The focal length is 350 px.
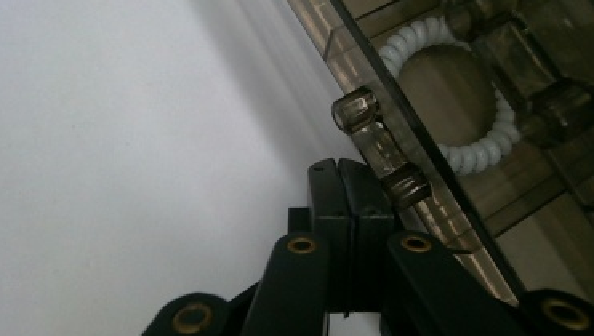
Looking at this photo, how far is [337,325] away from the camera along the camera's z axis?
10.6cm

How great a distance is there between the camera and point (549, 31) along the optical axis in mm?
63

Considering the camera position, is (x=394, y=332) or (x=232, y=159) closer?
(x=394, y=332)

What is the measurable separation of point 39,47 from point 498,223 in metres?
0.162

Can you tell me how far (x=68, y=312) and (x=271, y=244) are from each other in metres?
0.062

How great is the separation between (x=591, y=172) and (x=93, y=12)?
15.0 cm

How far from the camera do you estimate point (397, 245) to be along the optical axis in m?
0.067

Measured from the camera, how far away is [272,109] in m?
0.118

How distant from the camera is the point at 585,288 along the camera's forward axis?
0.111 m

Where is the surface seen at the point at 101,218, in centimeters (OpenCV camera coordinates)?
(-6.0, 1.5, 10.8)

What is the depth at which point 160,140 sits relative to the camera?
11.3cm

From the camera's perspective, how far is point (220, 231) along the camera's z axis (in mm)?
110

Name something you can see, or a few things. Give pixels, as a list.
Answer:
- white beaded ring [457, 152]

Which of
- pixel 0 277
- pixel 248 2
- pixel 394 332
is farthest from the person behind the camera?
pixel 248 2

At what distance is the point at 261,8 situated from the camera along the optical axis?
12.4cm

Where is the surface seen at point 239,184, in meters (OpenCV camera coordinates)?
(-0.018, 0.005, 0.113)

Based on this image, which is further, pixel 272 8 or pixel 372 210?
pixel 272 8
